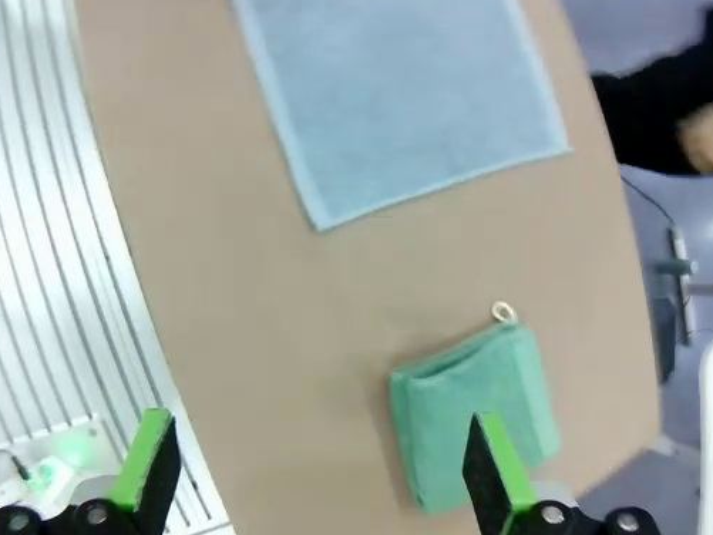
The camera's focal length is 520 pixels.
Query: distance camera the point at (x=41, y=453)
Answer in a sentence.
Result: Its depth is about 51.7 centimeters.
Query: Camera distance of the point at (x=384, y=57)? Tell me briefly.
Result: Estimated at 52.5 centimeters.
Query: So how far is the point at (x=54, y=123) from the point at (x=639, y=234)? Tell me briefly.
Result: Looks like 195.1 centimeters.
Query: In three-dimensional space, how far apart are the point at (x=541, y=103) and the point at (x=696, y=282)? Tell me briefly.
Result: 185.7 centimeters or so.
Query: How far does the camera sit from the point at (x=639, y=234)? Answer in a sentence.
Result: It's about 180.6 centimeters away.
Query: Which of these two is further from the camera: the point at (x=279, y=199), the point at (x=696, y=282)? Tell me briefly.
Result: The point at (x=696, y=282), by depth.
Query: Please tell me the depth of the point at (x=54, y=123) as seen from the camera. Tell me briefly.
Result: About 53.8 centimeters.
